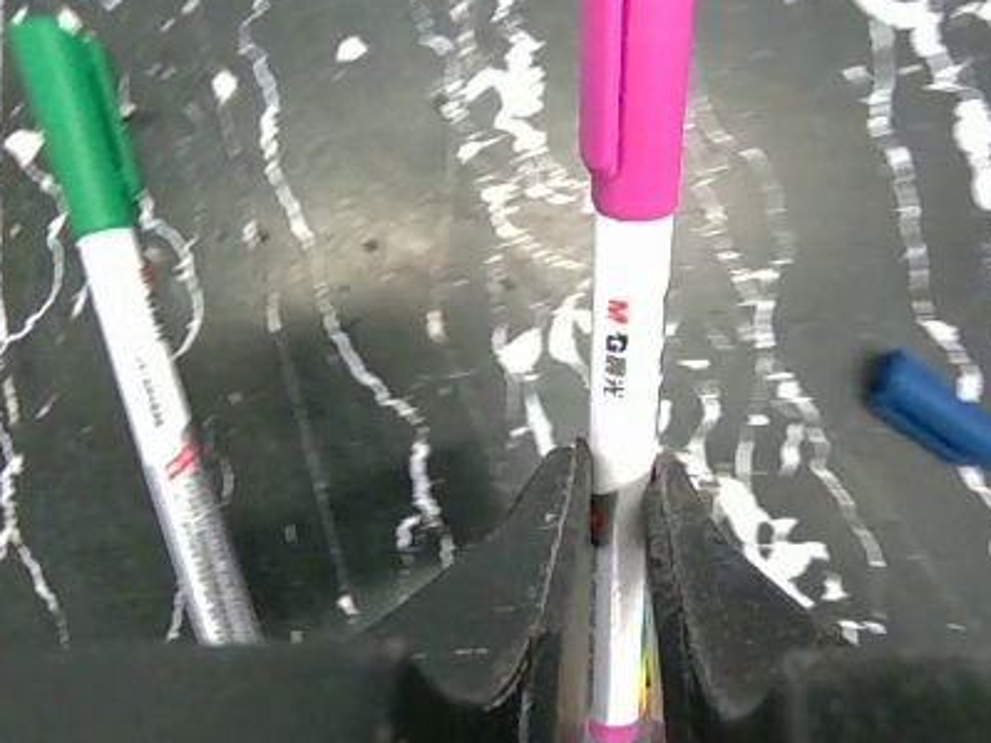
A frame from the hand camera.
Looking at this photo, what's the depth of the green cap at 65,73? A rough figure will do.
18 centimetres.
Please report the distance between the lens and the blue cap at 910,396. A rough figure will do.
Looks like 23 centimetres.
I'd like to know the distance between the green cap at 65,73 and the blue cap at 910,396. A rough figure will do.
About 19 centimetres.
